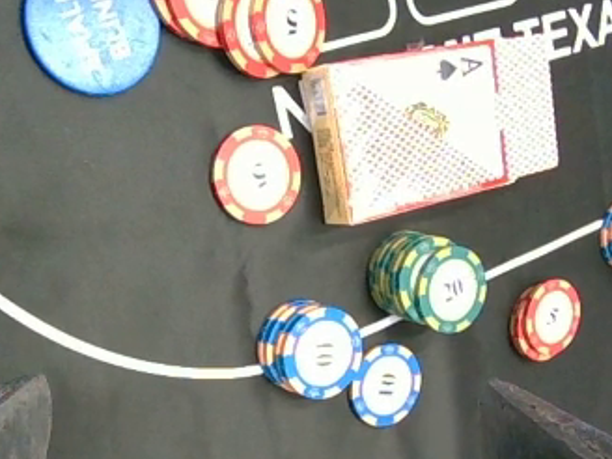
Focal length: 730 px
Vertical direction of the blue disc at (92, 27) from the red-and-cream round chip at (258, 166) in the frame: up
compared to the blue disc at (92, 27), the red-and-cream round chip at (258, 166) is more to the right in this shot.
